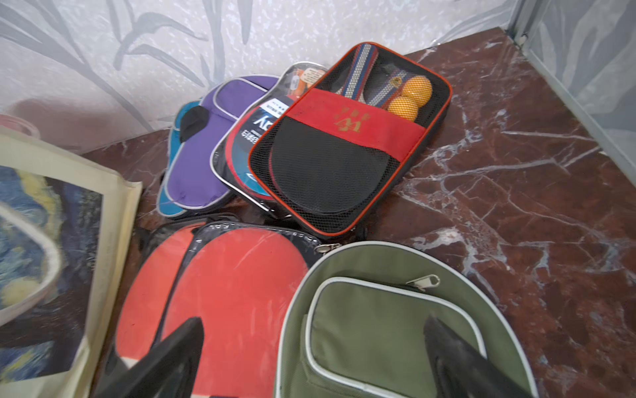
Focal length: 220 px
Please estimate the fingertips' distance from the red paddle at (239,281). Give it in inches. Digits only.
7
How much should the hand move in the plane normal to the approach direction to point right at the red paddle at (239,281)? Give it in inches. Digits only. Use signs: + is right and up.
[-3, -4]
